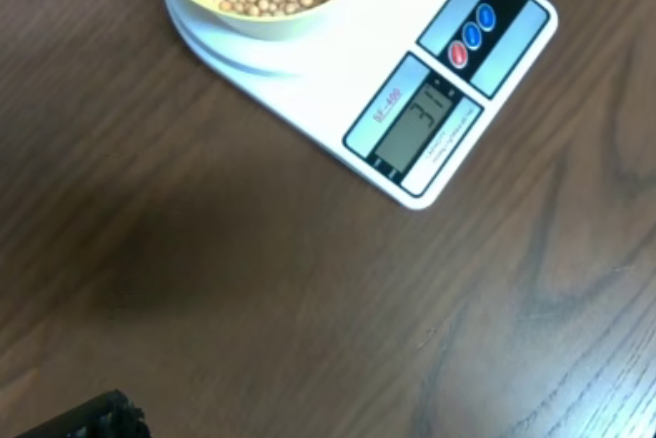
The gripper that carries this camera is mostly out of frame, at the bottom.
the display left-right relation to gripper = right
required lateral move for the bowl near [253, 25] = left
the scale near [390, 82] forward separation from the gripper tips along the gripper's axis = 24.7 centimetres
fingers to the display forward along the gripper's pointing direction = 24.1 centimetres
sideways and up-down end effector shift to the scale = 0.8 centimetres to the left, 1.7 centimetres up
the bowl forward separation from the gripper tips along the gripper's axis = 20.5 centimetres
